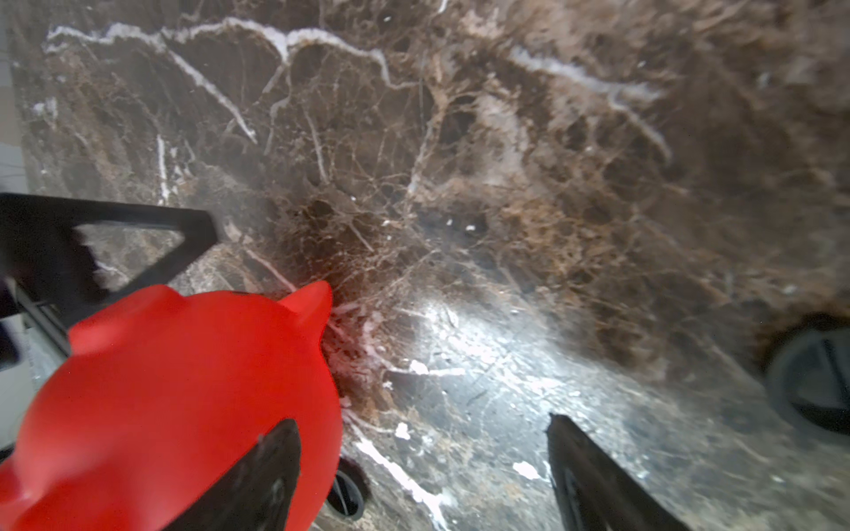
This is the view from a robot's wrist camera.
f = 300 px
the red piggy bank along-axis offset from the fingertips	9 millimetres
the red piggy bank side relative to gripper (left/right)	left
